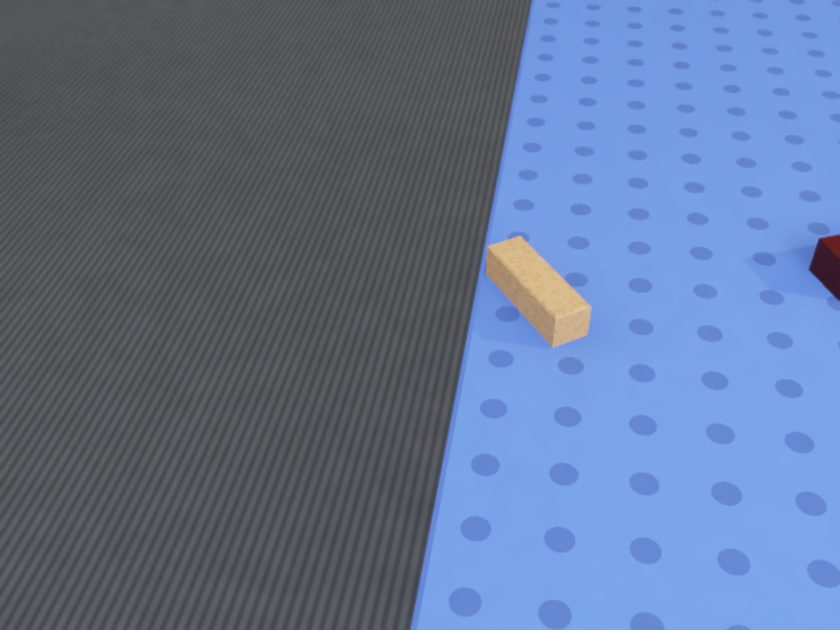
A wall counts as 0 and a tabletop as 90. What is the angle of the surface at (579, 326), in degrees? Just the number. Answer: 0
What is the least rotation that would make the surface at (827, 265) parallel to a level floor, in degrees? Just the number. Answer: 90
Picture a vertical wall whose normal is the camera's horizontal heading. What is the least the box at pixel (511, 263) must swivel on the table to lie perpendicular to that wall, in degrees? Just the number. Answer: 26
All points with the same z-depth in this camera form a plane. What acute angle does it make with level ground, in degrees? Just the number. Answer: 49
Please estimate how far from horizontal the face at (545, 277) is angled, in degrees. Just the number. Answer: 0
